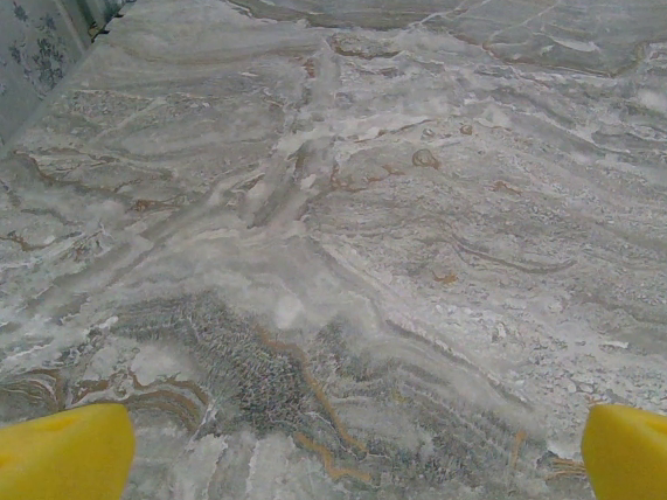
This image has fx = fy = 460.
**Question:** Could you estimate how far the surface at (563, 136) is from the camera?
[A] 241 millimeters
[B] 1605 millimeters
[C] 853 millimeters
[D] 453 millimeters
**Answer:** [A]

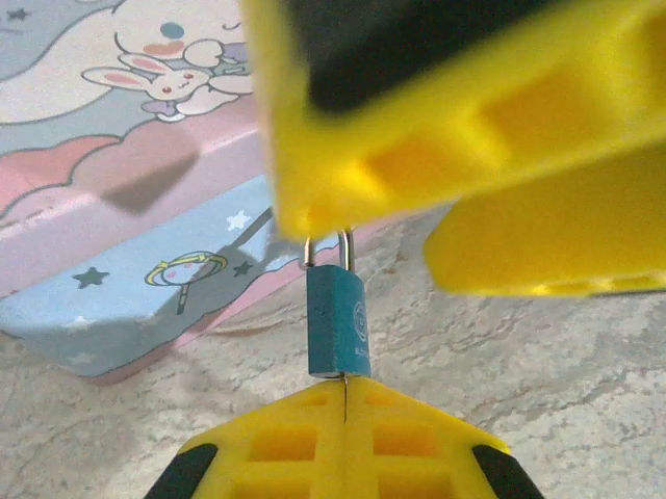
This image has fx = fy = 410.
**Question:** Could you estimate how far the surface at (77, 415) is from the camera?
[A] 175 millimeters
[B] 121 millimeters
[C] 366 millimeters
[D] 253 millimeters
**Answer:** [B]

